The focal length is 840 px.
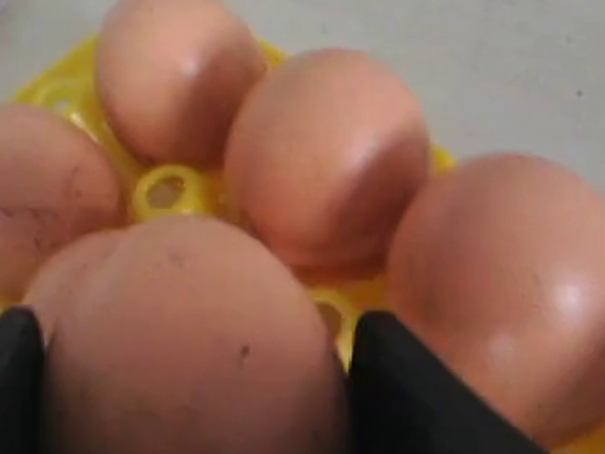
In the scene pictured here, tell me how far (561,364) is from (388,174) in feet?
0.149

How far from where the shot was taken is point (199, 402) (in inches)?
3.67

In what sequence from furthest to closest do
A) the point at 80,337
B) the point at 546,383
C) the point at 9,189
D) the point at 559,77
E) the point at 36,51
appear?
the point at 36,51 → the point at 559,77 → the point at 9,189 → the point at 546,383 → the point at 80,337

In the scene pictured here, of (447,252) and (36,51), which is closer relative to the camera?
(447,252)

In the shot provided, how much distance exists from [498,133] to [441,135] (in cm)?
1.5

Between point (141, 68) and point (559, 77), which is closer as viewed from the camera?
point (141, 68)

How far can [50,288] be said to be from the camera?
0.135 meters

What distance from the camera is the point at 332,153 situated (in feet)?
0.513

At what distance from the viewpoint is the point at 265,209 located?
162 mm

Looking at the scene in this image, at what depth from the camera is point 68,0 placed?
30.5 centimetres

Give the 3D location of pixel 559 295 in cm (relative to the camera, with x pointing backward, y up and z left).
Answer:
(-13.4, -1.0, -3.8)

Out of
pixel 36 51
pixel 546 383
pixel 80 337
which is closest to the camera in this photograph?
pixel 80 337

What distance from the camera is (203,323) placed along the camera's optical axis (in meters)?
0.097

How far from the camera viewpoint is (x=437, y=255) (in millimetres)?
141

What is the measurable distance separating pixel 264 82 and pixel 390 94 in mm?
26

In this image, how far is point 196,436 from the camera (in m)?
0.092

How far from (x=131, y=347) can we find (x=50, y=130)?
0.095m

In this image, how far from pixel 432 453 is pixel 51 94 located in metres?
0.158

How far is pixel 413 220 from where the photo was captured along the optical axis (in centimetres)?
14.9

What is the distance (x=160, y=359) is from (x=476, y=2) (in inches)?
7.89

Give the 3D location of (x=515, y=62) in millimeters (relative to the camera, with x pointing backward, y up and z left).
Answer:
(-246, 47, -61)

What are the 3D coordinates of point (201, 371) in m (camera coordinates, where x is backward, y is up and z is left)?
(-0.094, -0.016, 0.011)

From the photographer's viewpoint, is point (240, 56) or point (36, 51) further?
point (36, 51)
